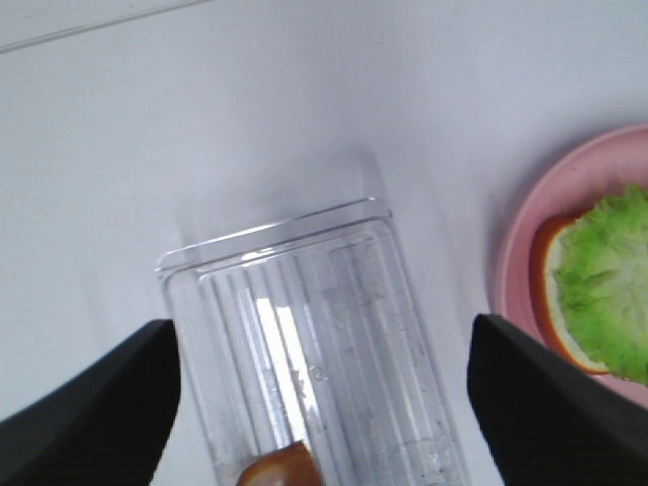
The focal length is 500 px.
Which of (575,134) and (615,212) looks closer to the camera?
(615,212)

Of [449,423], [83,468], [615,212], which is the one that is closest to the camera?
[83,468]

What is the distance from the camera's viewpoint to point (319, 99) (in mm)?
323

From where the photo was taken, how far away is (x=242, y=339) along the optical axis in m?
0.32

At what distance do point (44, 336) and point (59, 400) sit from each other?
27.5 centimetres

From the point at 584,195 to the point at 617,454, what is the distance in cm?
28.3

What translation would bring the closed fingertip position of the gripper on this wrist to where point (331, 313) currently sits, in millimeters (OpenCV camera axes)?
(6, 28, 199)

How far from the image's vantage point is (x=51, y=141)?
32.2 cm

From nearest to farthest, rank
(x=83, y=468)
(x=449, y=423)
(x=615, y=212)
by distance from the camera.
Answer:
(x=83, y=468) → (x=615, y=212) → (x=449, y=423)

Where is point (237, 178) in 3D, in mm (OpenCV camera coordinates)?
(-55, -27, 322)

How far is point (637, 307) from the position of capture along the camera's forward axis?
293 mm

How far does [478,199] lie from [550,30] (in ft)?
0.39

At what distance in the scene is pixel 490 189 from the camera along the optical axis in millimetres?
323

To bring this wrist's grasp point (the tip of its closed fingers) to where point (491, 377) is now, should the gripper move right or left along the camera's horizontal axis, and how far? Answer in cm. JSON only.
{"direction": "right", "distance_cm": 3.6}

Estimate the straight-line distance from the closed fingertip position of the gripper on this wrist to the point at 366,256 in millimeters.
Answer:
202

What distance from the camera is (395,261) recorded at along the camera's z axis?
1.052 ft

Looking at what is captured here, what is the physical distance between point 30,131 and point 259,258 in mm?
167

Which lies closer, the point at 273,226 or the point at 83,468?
the point at 83,468

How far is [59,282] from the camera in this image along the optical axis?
0.32m

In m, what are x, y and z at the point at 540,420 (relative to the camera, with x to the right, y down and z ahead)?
(0.038, 0.035, 0.088)

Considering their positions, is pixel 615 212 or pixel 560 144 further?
pixel 560 144

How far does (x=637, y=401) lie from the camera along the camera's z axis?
1.035 feet

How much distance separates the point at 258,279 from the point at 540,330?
17.8cm

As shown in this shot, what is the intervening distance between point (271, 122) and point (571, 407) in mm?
271

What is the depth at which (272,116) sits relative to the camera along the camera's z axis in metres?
0.32

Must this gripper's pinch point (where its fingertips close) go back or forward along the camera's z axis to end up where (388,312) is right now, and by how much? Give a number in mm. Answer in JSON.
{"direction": "forward", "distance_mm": 199}

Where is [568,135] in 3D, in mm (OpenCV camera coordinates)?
(158, -55, 324)
